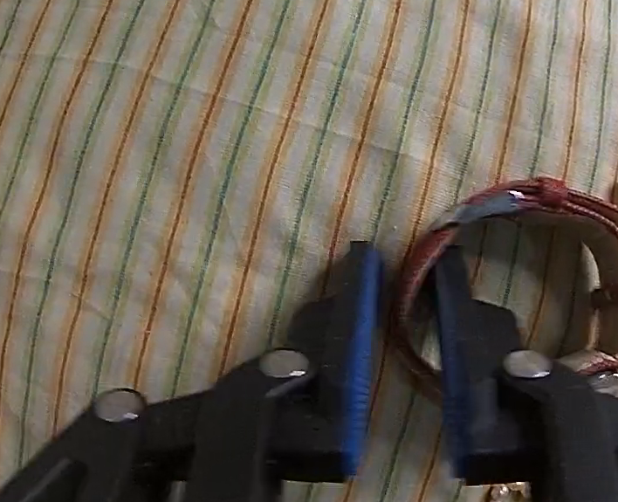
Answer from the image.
Tell me the distance from the viewpoint to the spot at (406, 446).
1: 0.184 metres
2: 0.086 metres
3: 0.059 metres
4: 0.126 metres
4
what is distance of the spot at (525, 22) to the camera
1: 0.127 metres
2: 0.083 metres
1
For this image, determine the depth of the spot at (218, 227).
1: 0.125 metres
2: 0.032 metres
3: 0.016 metres
4: 0.063 metres
1
Depth estimate for the spot at (293, 76), please.
1: 0.125 metres
2: 0.260 metres
1
Is the spot at (490, 295) in excess of 0.2 metres from the lens?
1: Yes
2: No
2
What depth does the camera see the spot at (319, 110) at?
1: 0.125 metres
2: 0.055 metres
3: 0.083 metres
4: 0.036 metres
1
